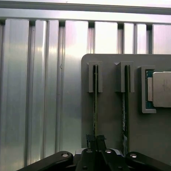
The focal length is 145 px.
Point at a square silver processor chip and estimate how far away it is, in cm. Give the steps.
Location: (166, 89)
Endpoints: (168, 71), (168, 107)
Size in the image = 107 - 71 = 36 px
True size: about 4.3 cm
Depth = focal length * true size / size in the image = 145 * 4.3 / 36 = 17.3 cm
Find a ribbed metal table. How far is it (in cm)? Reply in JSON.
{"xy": [19, 87], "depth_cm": 18.8}
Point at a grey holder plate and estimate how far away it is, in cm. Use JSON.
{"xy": [111, 120], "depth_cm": 18.1}
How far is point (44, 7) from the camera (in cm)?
19.4
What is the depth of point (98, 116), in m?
0.180
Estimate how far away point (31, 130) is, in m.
0.187
